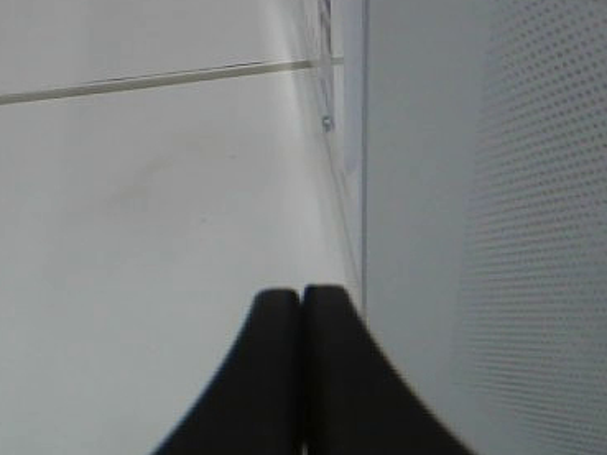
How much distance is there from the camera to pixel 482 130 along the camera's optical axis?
0.189 meters

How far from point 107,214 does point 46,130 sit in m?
0.091

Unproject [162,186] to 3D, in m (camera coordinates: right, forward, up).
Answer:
(-0.075, 0.427, 0.022)

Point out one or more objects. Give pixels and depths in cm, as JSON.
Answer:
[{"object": "microwave door", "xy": [599, 229], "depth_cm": 17.2}]

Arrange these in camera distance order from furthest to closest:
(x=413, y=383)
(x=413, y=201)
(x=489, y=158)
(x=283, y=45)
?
(x=283, y=45), (x=413, y=383), (x=413, y=201), (x=489, y=158)

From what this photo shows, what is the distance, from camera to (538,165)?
0.586ft

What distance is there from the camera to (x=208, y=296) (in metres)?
0.369

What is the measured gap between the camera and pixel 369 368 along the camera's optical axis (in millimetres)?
94

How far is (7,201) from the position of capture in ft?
1.399

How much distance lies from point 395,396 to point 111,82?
448mm

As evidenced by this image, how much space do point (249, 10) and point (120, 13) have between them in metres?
0.092

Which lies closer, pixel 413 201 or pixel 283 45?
pixel 413 201

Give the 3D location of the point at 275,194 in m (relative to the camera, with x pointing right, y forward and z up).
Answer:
(-0.014, 0.416, 0.017)

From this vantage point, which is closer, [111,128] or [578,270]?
[578,270]

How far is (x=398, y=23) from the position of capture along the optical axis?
0.199 meters

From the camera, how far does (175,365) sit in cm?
34.2

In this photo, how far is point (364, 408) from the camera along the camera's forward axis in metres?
0.086
